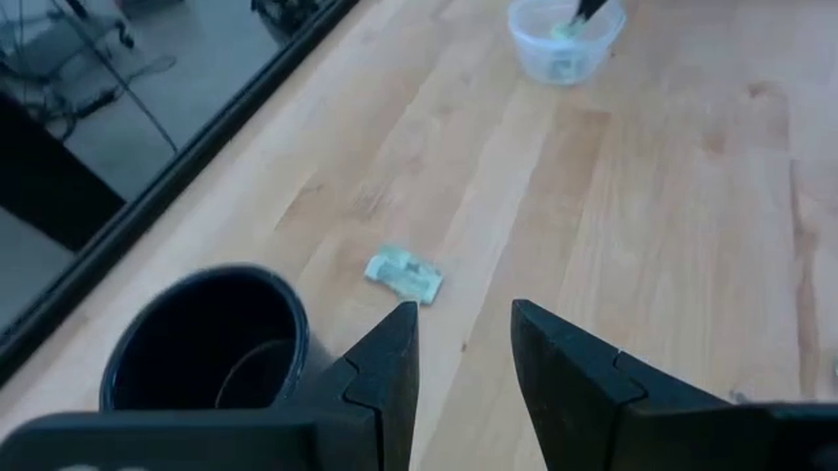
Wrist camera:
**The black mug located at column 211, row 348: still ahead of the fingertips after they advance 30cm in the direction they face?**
no

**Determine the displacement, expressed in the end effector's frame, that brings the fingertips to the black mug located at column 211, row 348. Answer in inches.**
left: 5.6, down: 3.9 and forward: 5.0

